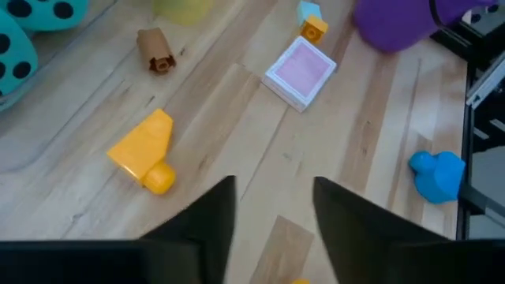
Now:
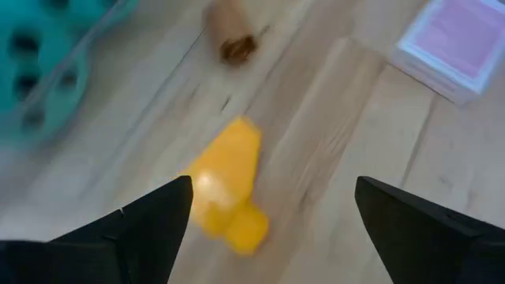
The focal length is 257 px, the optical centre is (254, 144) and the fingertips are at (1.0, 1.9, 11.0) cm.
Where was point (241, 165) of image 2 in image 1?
[159, 139]
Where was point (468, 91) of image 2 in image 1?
[302, 105]
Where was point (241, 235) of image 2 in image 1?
[156, 181]
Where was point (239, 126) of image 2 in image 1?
[159, 116]
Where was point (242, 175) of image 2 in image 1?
[159, 145]
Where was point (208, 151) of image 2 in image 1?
[135, 131]
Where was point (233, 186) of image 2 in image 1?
[152, 152]
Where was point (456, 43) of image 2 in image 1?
[299, 75]
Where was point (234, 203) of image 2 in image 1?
[152, 162]
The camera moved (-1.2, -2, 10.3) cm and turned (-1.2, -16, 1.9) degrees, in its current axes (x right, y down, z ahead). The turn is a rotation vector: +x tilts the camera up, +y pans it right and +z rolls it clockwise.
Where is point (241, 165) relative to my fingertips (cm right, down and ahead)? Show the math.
In image 1: (159, 139)
Lens distortion: small
Without the rotation = (159, 139) rotated by (1.2, 16, -1.9) degrees = (235, 136)
Parallax in y = 136 - 165 = -29 px
Pixels from centre = 136 - 144 = -8 px
Depth = (focal length * move down - pixels from centre * move ahead) / parallax = (257 * (-2) - (-8) * 10.3) / (-29) = (-514 - (-82.4)) / (-29) = -431.6 / (-29) = 14.9 cm
Right of the camera = (x - centre x) * depth / focal length = (241 - 254) * 14.9 / 257 = -0.8 cm
Down from the camera = (y - centre y) * depth / focal length = (165 - 144) * 14.9 / 257 = 1.2 cm
Offset = (right, down, depth) - fingertips = (-0.8, 1.2, 14.9) - (1.0, 1.9, 11.0) = (-1.8, -0.7, 3.9) cm
Between the fingers? no
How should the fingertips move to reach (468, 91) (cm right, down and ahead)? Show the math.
In image 1: (302, 105)
Lens distortion: small
Without the rotation = (302, 105) rotated by (1.2, 16, -1.9) degrees = (381, 92)
Parallax in x = 381 - 468 = -87 px
Pixels from centre = 381 - 254 = 127 px
Depth = (focal length * move right - pixels from centre * move ahead) / parallax = (257 * (-1.2) - 127 * 10.3) / (-87) = (-308.4 - 1308.1) / (-87) = -1616.5 / (-87) = 18.6 cm
Right of the camera: about 15.8 cm
Down from the camera: about -3.9 cm
Offset = (right, down, depth) - fingertips = (15.8, -3.9, 18.6) - (1.0, 1.9, 11.0) = (14.8, -5.8, 7.6) cm
Between the fingers? no
